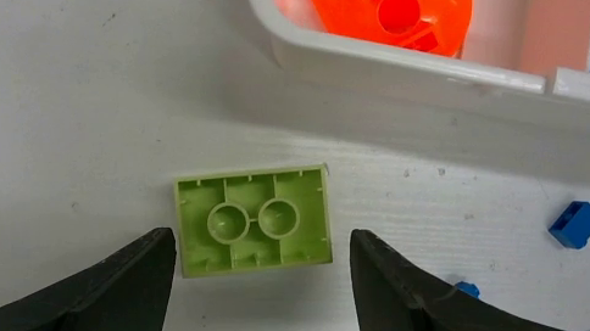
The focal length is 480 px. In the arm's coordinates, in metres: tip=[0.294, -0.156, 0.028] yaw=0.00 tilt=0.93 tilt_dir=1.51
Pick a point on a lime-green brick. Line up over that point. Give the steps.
Lime-green brick: at (254, 222)
Spot straight below the gripper: (267, 239)
Gap right in the picture ≈ -0.004 m
Gap up in the picture ≈ 0.005 m
Picture right, in the arm's axes = (cos(yaw), sin(yaw)) = (cos(0.00), sin(0.00)) = (1.000, 0.000)
Picture up, in the arm's axes = (-sin(yaw), cos(yaw)) = (0.000, 1.000)
Move = gap right × picture right + gap up × picture up = -0.004 × (1.000, 0.000) + 0.005 × (0.000, 1.000) = (-0.004, 0.005) m
New position = tip + move = (0.294, -0.156) + (-0.004, 0.005) = (0.290, -0.151) m
Length of the move = √((-0.004)² + 0.005²) = 0.006 m
Lined up to begin with (within 0.02 m)? 0.006 < 0.02, so yes
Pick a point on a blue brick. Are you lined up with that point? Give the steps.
Blue brick: at (575, 224)
Spot straight below the gripper: (267, 239)
Gap right in the picture ≈ 0.115 m
Gap up in the picture ≈ 0.003 m
Picture right, in the arm's axes = (cos(yaw), sin(yaw)) = (cos(0.00), sin(0.00)) = (1.000, 0.000)
Picture up, in the arm's axes = (-sin(yaw), cos(yaw)) = (0.000, 1.000)
Move = gap right × picture right + gap up × picture up = 0.115 × (1.000, 0.000) + 0.003 × (0.000, 1.000) = (0.115, 0.003) m
New position = tip + move = (0.294, -0.156) + (0.115, 0.003) = (0.409, -0.153) m
Length of the move = √(0.115² + 0.003²) = 0.115 m
Lined up (within 0.02 m)? 0.115 ≥ 0.02, so no
